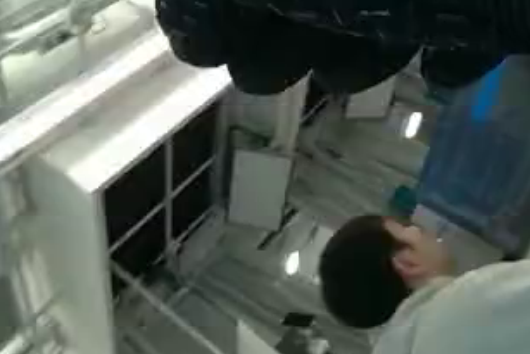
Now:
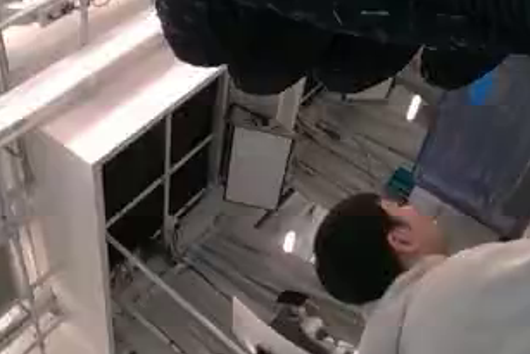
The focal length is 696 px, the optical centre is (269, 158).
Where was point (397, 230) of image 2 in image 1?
[402, 252]
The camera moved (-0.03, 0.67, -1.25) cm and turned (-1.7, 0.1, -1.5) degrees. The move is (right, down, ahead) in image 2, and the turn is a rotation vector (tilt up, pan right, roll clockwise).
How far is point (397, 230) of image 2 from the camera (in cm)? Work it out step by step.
Match in image 1: (402, 252)
Lens distortion: small
Corrected for the turn = (402, 252) rotated by (1.7, -0.1, 1.5) degrees = (398, 234)
Disparity in y = 234 − 230 = 4 px, too small to triangulate
Depth by eye ≈ 122.0 cm
